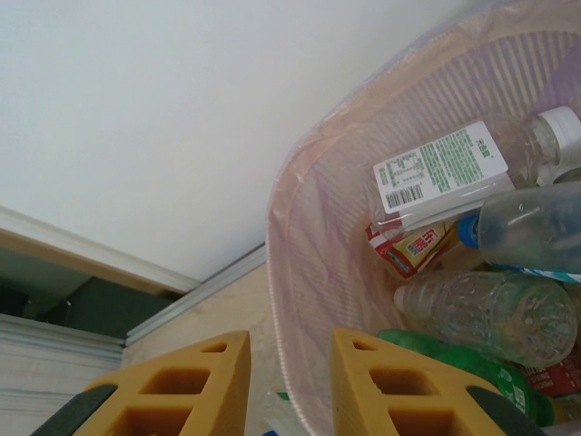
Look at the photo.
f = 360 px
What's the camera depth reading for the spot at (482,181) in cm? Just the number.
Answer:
25.9
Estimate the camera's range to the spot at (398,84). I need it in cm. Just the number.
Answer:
27.3
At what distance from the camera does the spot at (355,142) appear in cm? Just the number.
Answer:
30.5
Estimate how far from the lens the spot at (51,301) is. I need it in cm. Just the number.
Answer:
356.2
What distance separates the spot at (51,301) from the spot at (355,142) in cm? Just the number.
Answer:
417.3
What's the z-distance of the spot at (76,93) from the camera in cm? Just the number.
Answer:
51.1
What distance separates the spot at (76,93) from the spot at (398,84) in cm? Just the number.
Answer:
46.4
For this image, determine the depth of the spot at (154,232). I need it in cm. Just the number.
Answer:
78.0
